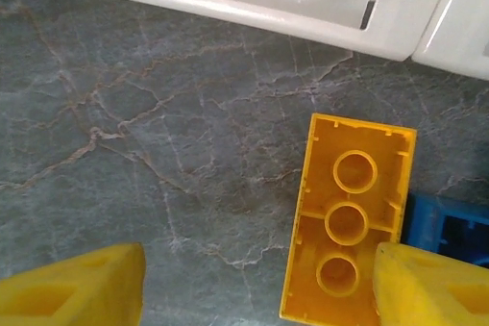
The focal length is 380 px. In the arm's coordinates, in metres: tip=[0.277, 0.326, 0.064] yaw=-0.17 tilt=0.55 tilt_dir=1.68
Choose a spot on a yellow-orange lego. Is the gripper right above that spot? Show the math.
Yellow-orange lego: at (354, 189)
Going straight down, the gripper lands at: (280, 223)
Error right in the picture ≈ 0.025 m
Error up in the picture ≈ 0.015 m
Picture right, in the arm's axes = (cos(yaw), sin(yaw)) = (cos(-0.17), sin(-0.17)) = (0.986, -0.169)
Picture up, in the arm's axes = (-sin(yaw), cos(yaw)) = (0.169, 0.986)
Move = error right × picture right + error up × picture up = 0.025 × (0.986, -0.169) + 0.015 × (0.169, 0.986) = (0.027, 0.011) m
New position = tip + move = (0.277, 0.326) + (0.027, 0.011) = (0.304, 0.337) m
Distance to move = √(0.027² + 0.011²) = 0.029 m
Lined up (within 0.02 m)? 0.029 ≥ 0.02, so no
